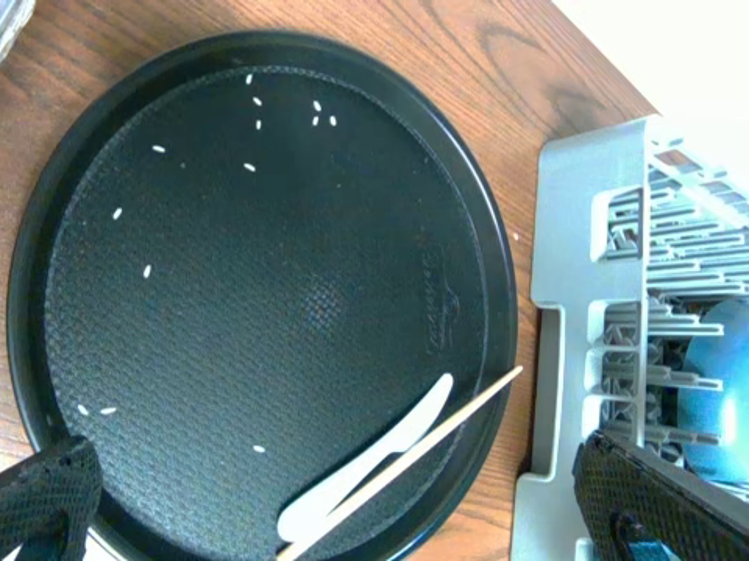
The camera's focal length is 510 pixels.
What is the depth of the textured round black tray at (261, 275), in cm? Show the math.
Physical span ≈ 34.1 cm
Edges: (35, 446), (446, 121)
Apparent span = √((446 - 35)² + (446 - 121)²) = 524 px
Distance = focal length × physical span / apparent span = 510 × 34.1 / 524 = 33.2 cm
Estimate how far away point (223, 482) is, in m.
0.298
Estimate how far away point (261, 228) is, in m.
0.322
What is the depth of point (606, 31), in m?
0.551
